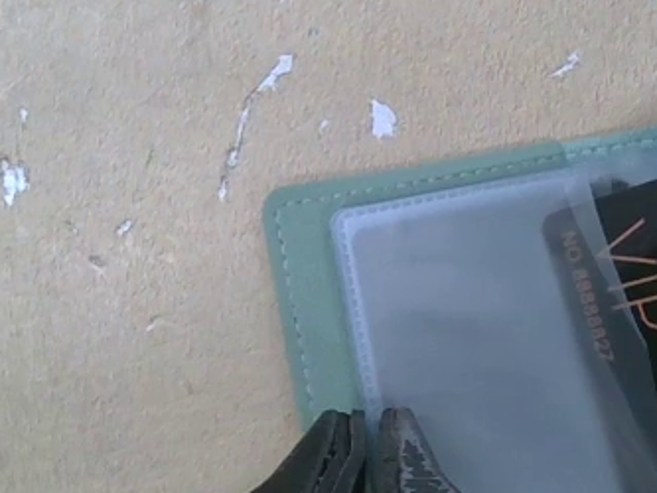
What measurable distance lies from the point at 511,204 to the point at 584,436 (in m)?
0.05

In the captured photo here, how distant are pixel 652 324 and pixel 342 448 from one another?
64 millimetres

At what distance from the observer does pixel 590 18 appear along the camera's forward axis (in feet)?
0.53

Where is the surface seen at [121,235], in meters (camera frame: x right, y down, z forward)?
(-0.039, -0.002, 0.167)

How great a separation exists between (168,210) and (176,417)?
0.04 meters

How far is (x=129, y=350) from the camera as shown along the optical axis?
16.7 centimetres

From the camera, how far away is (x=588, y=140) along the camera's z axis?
16.0 centimetres

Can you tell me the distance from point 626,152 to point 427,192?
39 mm

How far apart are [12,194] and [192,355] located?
4.6 centimetres

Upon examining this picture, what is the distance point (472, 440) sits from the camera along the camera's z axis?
0.525 feet

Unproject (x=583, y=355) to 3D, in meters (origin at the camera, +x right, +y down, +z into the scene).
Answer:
(0.049, 0.021, 0.157)

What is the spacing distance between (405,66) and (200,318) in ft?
0.20

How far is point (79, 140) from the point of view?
167mm

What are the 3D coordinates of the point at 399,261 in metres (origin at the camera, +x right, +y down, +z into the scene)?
(0.014, 0.003, 0.162)

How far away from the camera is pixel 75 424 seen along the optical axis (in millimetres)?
168

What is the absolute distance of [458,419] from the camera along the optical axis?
160 millimetres

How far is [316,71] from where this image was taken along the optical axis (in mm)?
164

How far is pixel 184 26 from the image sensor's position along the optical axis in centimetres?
16.5
